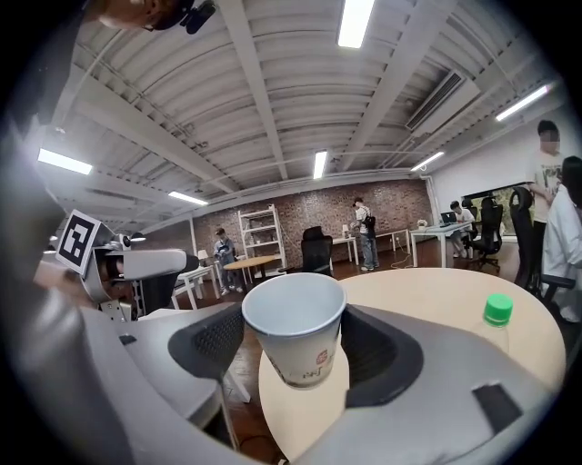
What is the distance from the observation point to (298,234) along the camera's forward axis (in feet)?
13.388

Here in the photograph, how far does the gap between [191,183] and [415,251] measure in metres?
5.457

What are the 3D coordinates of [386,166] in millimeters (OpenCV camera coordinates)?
(2982, -2139, 3607)

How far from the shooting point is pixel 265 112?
1375 millimetres

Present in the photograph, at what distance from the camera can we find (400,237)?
3.920 m

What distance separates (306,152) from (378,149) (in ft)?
6.464

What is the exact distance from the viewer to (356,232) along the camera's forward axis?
3969 mm

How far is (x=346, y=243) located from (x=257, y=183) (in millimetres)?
3344

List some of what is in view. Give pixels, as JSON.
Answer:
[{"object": "cup", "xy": [296, 339]}]

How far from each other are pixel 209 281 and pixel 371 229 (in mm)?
5043

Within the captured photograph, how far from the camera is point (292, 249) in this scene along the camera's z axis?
4.090m

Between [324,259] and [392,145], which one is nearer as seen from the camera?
[324,259]

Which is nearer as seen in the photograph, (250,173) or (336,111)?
(336,111)

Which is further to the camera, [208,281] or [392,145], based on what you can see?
[208,281]

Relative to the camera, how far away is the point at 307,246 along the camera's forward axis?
1810mm

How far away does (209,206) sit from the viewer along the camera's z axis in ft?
13.420

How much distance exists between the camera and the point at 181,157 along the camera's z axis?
1.666m

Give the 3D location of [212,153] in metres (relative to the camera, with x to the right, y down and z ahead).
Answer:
(-1.606, -1.583, 2.256)
